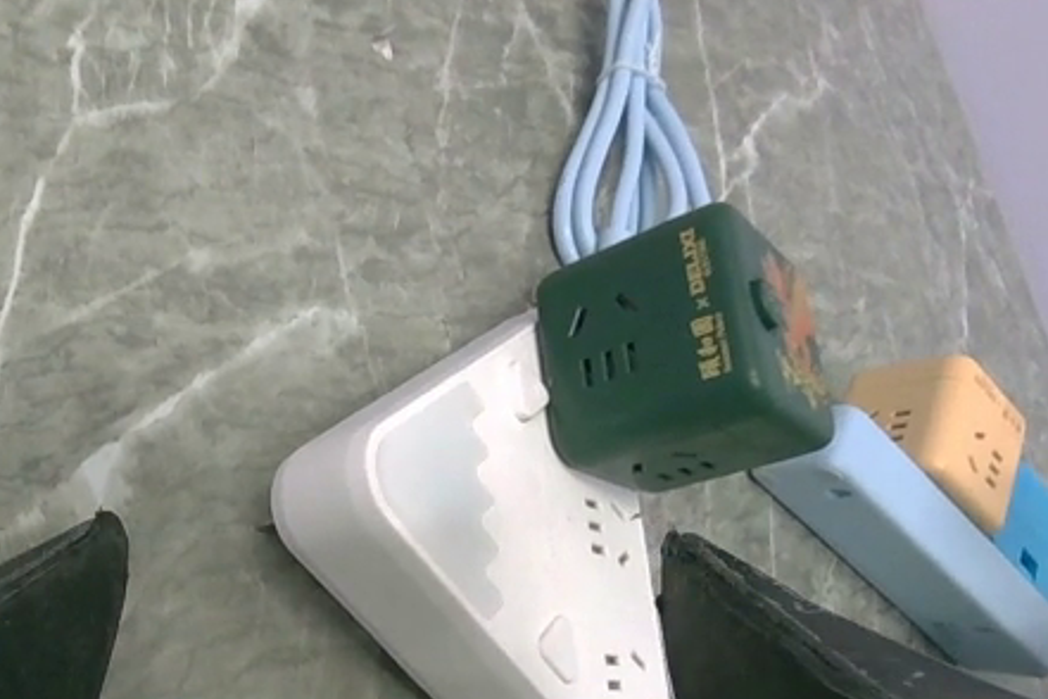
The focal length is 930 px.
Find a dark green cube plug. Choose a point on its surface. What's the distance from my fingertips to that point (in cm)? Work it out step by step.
Where the fingertips would meet: pixel (389, 547), depth: about 14.9 cm
Dark green cube plug: pixel (680, 360), depth: about 22.1 cm
Forward = object depth - fingertip depth = 22.1 - 14.9 = 7.2 cm
Right of the fingertips: about 6.6 cm
Down from the fingertips: about -3.6 cm
Total distance = sqrt(forward^2 + right^2 + down^2) = sqrt(7.2^2 + 6.6^2 + (-3.6)^2) = 10.4 cm
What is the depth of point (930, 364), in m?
0.383
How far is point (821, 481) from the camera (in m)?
0.347
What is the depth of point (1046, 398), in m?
0.635
